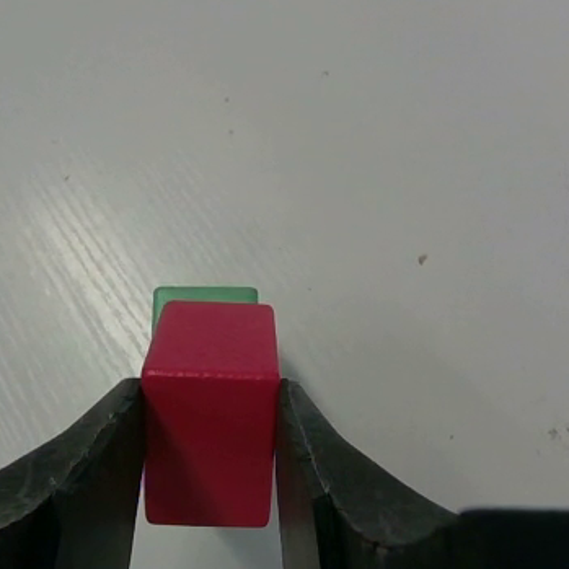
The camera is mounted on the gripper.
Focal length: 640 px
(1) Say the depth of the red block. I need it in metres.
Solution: 0.14 meters.
